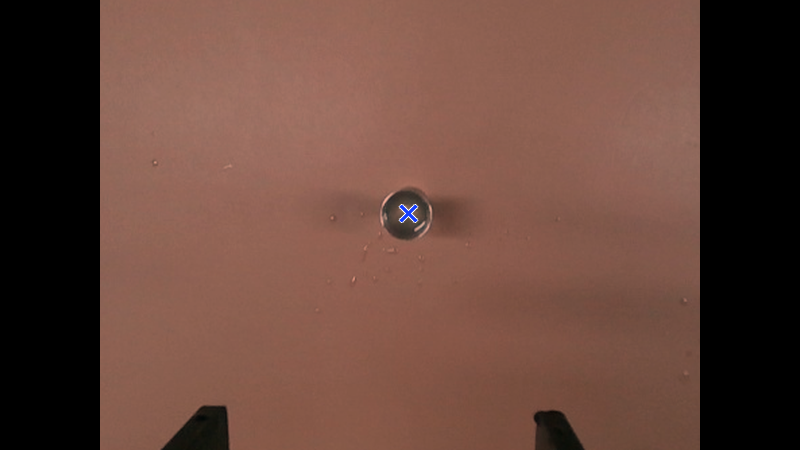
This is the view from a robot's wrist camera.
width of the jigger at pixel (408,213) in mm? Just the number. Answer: 49
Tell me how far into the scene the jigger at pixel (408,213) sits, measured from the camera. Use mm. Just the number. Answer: 491
